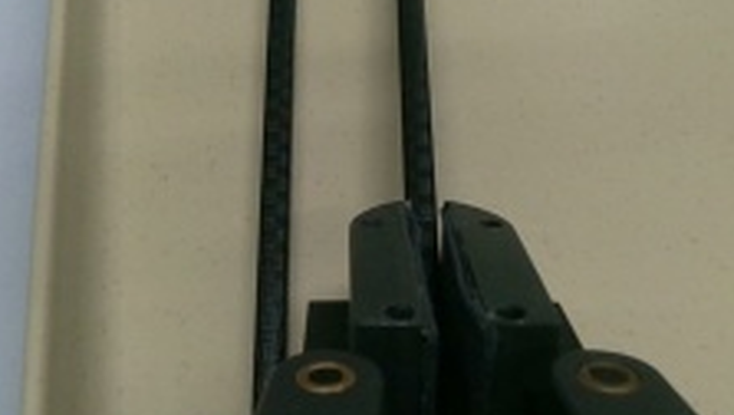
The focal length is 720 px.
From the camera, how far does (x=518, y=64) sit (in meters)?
0.15

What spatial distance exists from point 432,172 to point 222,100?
4.3 cm

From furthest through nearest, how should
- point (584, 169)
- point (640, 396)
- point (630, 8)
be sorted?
point (630, 8), point (584, 169), point (640, 396)

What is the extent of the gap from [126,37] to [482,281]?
9.6 centimetres

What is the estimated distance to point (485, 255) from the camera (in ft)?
0.29

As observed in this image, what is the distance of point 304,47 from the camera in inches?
5.75

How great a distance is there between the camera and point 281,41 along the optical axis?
143 mm

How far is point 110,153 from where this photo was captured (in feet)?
0.42

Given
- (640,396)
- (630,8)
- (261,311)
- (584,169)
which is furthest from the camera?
(630,8)

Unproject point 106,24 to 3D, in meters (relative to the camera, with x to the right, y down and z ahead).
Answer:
(-0.053, -0.037, 0.144)

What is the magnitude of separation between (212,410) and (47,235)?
0.04 m

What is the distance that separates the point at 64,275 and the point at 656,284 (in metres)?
0.10

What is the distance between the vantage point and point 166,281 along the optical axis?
0.382 ft

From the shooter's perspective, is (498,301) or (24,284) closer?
(498,301)

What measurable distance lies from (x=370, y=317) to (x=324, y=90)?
0.241 feet

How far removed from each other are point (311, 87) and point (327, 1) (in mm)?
24

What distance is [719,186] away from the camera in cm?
13.7

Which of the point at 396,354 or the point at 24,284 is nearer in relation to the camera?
the point at 396,354

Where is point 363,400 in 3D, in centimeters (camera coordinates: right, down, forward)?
(0.0, 1.8, 6.7)

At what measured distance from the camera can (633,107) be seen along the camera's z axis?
5.73 inches

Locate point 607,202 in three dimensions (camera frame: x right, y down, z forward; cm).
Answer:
(4.4, -0.1, 13.3)

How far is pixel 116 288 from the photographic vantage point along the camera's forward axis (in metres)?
0.12

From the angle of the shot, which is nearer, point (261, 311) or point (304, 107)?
point (261, 311)
